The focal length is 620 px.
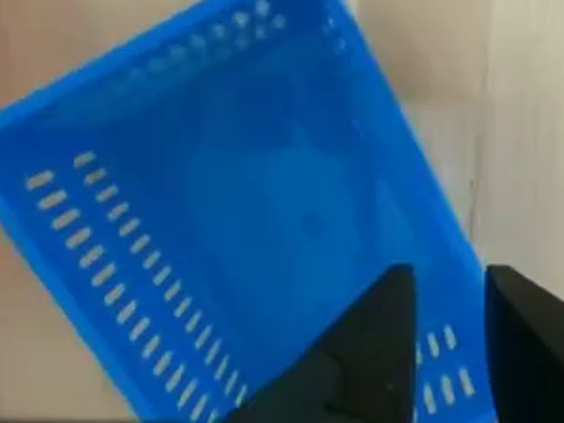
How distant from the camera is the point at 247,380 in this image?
25.2cm

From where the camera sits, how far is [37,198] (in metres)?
0.192

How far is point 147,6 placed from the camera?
0.219 metres

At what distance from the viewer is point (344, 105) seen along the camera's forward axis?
219mm

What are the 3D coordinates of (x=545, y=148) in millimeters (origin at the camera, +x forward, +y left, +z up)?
(216, -98, 23)

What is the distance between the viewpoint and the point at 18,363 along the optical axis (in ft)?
0.847

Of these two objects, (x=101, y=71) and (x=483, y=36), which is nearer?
(x=101, y=71)

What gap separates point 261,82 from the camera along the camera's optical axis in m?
0.221

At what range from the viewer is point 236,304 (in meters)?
0.244

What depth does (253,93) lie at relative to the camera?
222mm

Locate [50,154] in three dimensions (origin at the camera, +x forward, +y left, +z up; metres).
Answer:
(0.207, 0.071, 0.018)

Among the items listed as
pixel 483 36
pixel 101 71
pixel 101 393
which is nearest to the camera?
pixel 101 71

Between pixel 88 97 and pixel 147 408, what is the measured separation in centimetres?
9.2

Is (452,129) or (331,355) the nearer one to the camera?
(331,355)

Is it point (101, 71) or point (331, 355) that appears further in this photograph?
point (101, 71)

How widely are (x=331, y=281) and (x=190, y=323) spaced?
0.176ft

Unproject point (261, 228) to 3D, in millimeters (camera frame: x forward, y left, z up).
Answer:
(235, 7, -6)

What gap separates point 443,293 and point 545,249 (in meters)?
0.043

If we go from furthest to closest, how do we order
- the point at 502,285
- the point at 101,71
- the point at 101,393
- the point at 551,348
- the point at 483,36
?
the point at 101,393, the point at 483,36, the point at 101,71, the point at 502,285, the point at 551,348

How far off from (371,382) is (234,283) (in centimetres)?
18.1

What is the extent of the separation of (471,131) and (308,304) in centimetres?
9.1

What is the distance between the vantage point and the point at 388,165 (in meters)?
0.223
